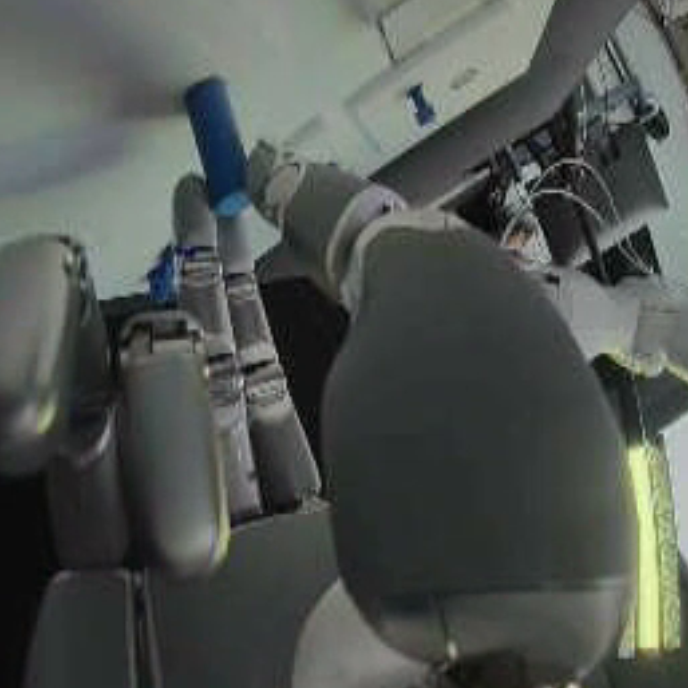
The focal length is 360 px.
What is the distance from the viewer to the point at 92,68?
8.2 centimetres

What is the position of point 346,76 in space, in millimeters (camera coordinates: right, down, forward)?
(2, -113, 169)

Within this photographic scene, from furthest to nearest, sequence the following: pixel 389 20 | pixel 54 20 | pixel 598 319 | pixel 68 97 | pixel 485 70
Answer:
pixel 598 319 > pixel 485 70 > pixel 389 20 > pixel 68 97 > pixel 54 20

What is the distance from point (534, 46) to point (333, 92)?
206 mm

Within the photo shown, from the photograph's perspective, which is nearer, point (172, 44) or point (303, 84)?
point (172, 44)

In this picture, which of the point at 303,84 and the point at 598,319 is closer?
the point at 303,84

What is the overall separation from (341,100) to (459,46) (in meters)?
0.077

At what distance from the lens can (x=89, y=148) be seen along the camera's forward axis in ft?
0.365

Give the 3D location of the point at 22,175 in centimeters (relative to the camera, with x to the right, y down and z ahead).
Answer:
(-12.2, -4.8, 9.7)

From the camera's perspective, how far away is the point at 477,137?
1.433 feet

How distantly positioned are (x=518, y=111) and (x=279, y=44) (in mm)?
417

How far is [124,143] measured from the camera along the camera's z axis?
0.122 metres

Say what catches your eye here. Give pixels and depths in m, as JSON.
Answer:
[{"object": "small blue peg", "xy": [210, 140], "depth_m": 0.106}]

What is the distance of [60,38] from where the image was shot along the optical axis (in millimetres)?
66

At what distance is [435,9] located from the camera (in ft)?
0.400

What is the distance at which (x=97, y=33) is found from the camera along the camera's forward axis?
0.073 m

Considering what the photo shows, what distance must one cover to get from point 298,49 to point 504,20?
146 millimetres

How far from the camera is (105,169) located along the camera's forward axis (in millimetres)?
128
